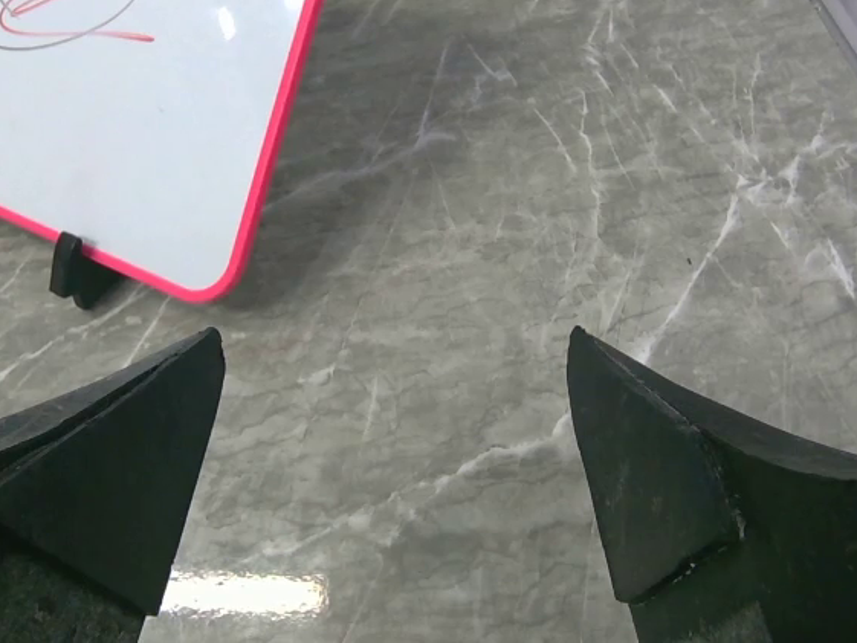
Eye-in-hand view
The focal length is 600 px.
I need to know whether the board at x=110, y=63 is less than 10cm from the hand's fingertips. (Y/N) N.
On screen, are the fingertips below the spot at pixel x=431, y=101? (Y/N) Y.
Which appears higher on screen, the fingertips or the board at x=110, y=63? The board at x=110, y=63.
